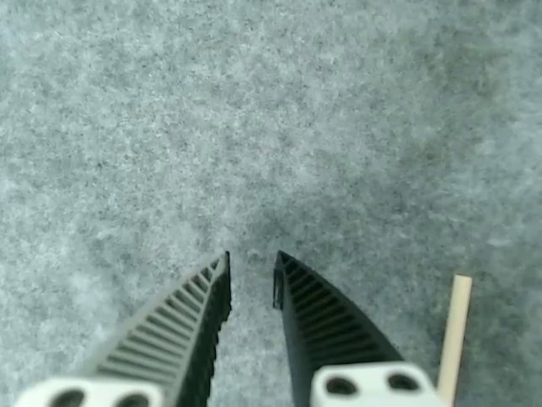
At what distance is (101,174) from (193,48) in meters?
0.061

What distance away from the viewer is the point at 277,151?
14.3 centimetres

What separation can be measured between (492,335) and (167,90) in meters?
0.149

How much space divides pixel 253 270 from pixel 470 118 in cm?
9.6

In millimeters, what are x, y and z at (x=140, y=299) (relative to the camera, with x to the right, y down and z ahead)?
(-51, 37, 150)

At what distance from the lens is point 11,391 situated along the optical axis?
0.499 ft

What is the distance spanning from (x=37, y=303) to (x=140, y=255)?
4.7 centimetres

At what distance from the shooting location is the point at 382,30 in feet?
0.459

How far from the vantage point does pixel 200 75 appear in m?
0.145

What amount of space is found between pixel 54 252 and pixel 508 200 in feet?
0.572

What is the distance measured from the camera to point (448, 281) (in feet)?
0.453

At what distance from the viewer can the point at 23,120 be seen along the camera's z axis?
15.4 cm

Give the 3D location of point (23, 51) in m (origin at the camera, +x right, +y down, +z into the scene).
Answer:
(-0.098, -0.061, 0.151)

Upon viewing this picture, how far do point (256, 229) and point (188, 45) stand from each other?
0.074 m

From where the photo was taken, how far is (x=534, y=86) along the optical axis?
0.137 m

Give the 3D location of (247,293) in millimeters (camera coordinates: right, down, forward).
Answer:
(-9, 33, 144)

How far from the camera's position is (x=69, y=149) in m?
0.153

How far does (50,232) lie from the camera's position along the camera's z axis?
150 millimetres
